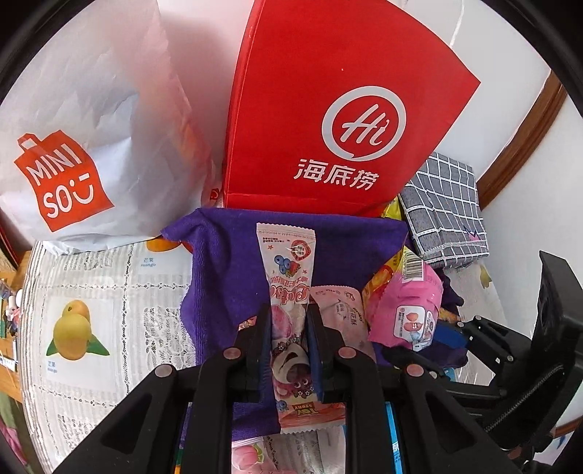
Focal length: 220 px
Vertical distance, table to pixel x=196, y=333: 3.0 centimeters
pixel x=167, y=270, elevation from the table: 0.0 centimeters
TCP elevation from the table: 8.6 centimeters
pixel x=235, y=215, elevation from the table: 3.4 centimeters
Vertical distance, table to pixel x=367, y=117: 16.0 centimeters
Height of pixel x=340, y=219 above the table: 3.3 centimeters
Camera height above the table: 21.0 centimeters
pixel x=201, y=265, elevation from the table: 3.2 centimeters
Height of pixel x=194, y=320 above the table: 2.9 centimeters
